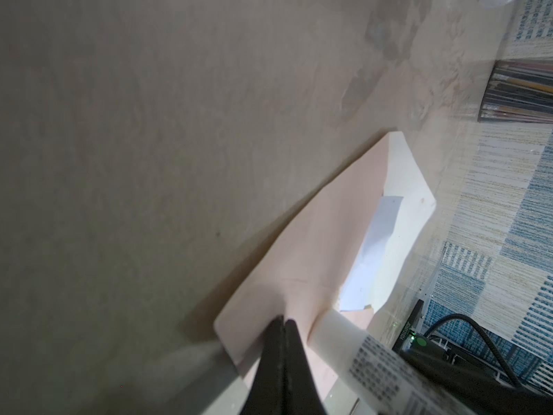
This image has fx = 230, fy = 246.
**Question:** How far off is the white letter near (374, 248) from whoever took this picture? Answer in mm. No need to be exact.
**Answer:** 151 mm

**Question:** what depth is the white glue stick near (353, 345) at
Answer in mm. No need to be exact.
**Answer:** 106 mm

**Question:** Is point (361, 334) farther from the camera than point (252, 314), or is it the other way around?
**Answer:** Point (361, 334)

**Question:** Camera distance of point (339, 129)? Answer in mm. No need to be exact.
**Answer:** 88 mm

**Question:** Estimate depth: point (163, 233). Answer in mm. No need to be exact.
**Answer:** 52 mm

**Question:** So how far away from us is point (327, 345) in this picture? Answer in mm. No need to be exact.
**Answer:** 111 mm

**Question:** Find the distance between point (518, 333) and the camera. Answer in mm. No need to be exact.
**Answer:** 563 mm

